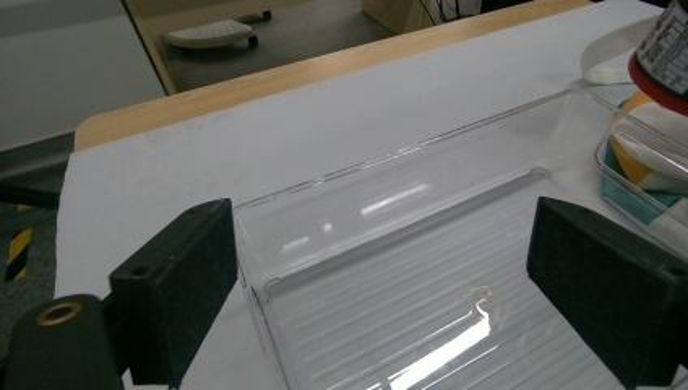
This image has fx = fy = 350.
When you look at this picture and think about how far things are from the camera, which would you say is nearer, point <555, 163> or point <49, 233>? point <555, 163>
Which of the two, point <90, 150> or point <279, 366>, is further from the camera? point <90, 150>
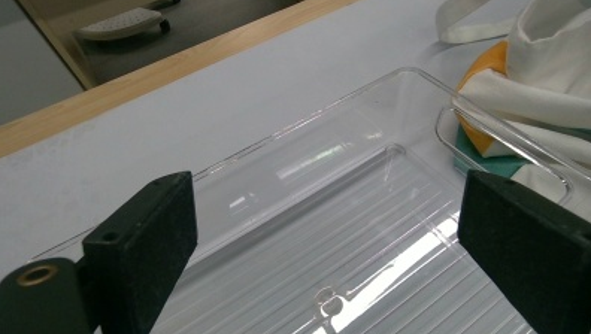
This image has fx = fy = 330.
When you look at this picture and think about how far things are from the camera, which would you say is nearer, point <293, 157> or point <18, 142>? point <293, 157>
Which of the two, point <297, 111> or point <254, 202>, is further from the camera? point <297, 111>
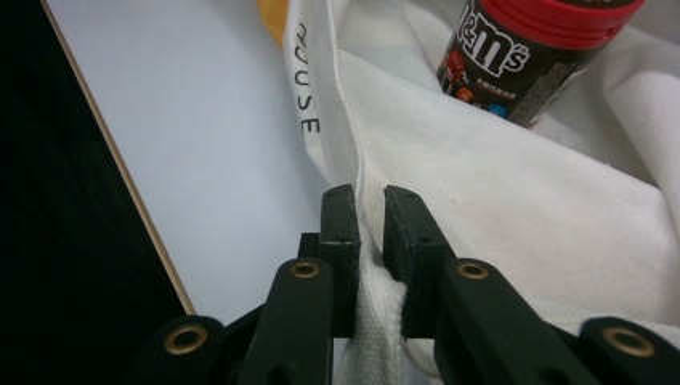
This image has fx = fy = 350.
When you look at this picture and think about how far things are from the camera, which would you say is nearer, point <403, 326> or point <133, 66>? point <403, 326>
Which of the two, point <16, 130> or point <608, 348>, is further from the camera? point <16, 130>
